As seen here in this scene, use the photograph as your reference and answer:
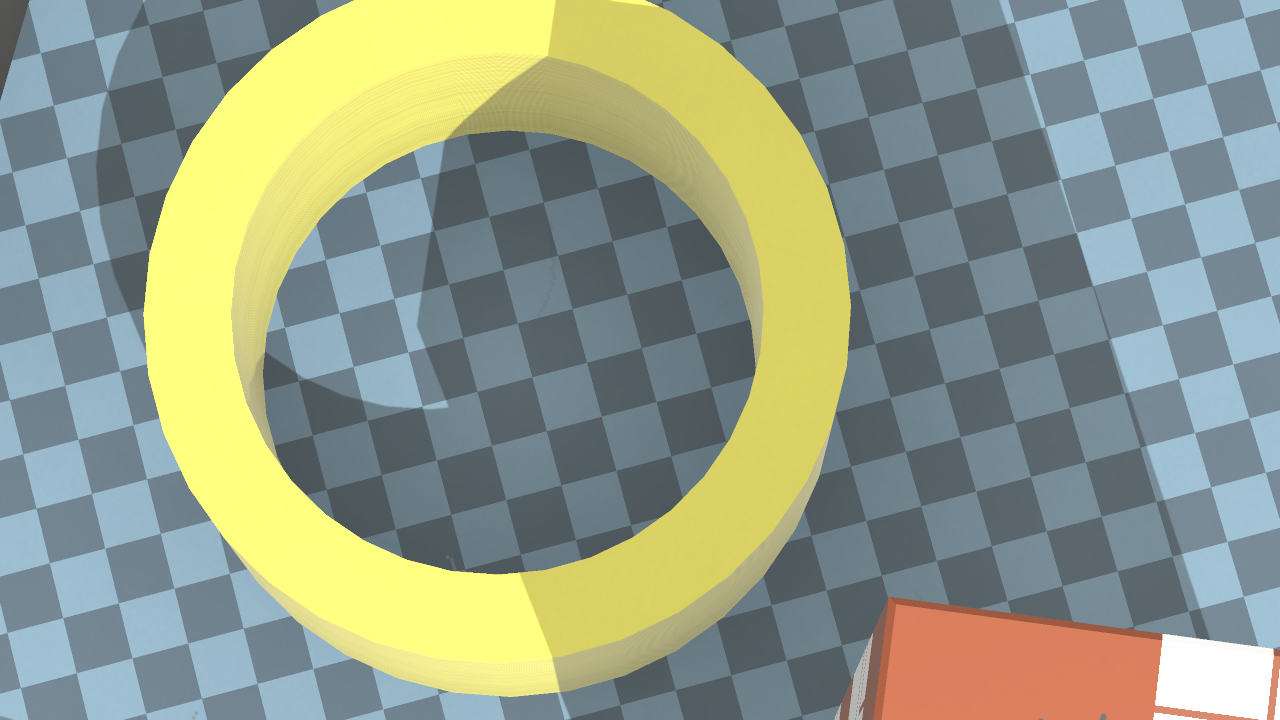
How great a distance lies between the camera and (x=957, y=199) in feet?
2.074

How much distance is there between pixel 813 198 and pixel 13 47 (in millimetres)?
135

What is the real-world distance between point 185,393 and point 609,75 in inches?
2.99

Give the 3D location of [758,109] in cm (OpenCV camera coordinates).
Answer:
(1.7, -3.6, 58.5)

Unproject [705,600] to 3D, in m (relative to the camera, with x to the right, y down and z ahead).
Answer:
(0.009, 0.034, 0.582)

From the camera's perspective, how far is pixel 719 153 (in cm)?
58.4

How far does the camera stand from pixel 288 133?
1.920 ft

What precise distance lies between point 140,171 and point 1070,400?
0.148 metres

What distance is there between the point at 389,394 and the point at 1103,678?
0.741ft

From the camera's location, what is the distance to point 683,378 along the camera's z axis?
2.058 feet

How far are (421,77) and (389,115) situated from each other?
0.049 ft

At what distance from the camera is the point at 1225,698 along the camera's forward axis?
1.377 feet

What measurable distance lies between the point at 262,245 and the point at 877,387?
0.098 m

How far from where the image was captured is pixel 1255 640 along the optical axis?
2.032 feet

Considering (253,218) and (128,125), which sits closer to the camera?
(253,218)

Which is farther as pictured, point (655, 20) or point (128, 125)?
point (128, 125)

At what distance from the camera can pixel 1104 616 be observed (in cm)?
62.0

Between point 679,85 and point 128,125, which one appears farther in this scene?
point 128,125

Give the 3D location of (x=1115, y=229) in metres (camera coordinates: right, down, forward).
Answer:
(0.074, -0.020, 0.631)

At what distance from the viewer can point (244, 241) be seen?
1.917 ft

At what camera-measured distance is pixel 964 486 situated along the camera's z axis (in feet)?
2.047
